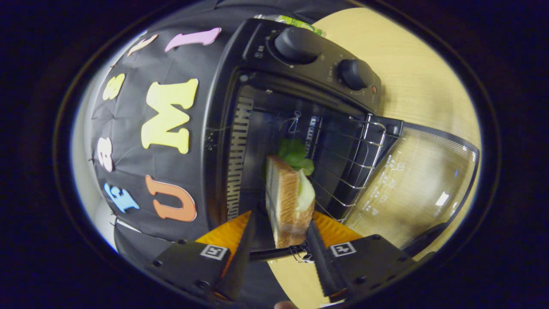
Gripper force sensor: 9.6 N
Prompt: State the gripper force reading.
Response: 9.6 N

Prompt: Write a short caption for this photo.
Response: Gripper holding a sandwich at a toaster oven

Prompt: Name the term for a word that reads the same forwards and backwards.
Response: Palindrome

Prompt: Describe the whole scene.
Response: A gripper with orange and black jaws holds a sandwich-like item at the opening of a black toaster oven whose glass door is open. Something green is beside the item, and a wire rack is visible in the oven. Colorful letters lie on a dark surface to the left, and a light wood surface is on the right.

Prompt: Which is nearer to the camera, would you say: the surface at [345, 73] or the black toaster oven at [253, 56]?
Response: The black toaster oven at [253, 56]

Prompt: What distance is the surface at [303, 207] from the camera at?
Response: 10.2 centimeters

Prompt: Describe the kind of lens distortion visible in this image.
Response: Strong fisheye distortion with dark edges

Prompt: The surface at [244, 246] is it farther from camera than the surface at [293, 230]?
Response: No

